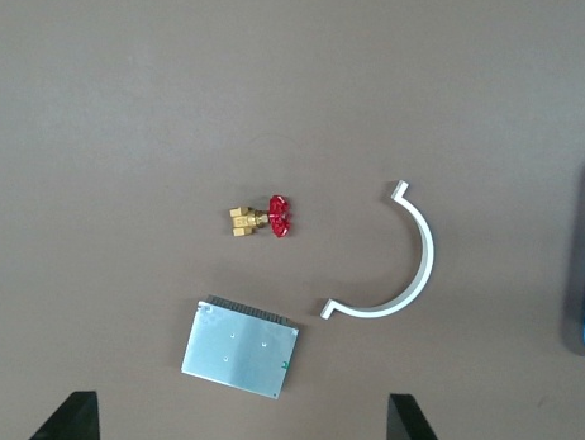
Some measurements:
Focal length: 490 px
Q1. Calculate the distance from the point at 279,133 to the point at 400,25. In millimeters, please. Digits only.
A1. 197

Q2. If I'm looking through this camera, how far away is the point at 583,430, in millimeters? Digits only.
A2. 665

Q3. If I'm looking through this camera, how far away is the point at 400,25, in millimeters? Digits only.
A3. 611

